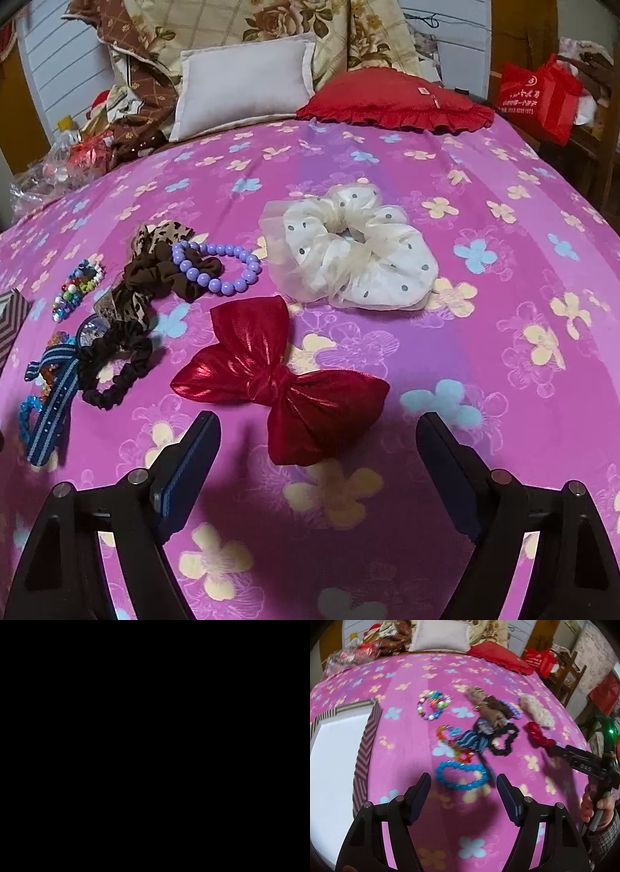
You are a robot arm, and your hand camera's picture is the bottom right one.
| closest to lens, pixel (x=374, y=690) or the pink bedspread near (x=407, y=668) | pixel (x=374, y=690) |
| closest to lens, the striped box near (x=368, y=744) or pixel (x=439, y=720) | striped box near (x=368, y=744) |
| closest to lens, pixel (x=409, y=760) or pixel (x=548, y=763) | pixel (x=409, y=760) |
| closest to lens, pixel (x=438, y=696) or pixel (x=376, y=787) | pixel (x=376, y=787) |
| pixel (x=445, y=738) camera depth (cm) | 19.7 |
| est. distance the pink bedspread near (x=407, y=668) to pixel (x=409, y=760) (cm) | 34.9 |
